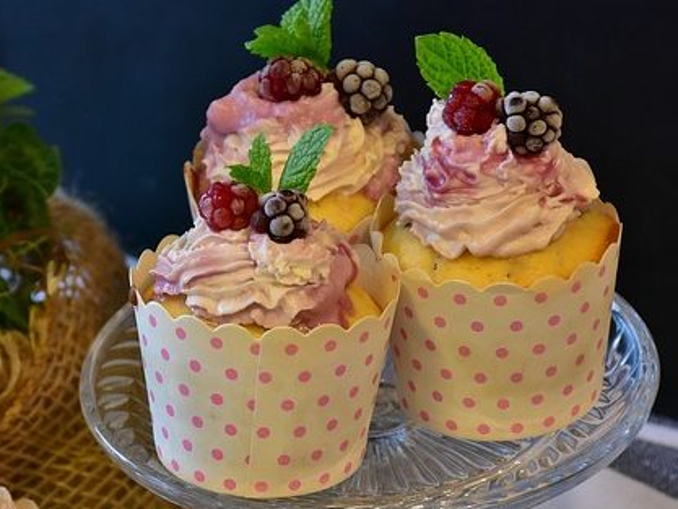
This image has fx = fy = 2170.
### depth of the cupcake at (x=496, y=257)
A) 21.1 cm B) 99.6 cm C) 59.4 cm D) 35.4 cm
C)

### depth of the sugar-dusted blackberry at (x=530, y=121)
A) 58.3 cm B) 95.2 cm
A)

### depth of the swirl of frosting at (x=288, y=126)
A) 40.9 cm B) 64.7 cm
B)

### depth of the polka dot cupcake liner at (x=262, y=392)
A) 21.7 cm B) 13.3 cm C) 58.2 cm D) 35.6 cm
C)

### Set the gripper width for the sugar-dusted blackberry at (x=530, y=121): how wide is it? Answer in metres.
0.017 m

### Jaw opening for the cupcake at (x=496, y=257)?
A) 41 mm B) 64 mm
B)

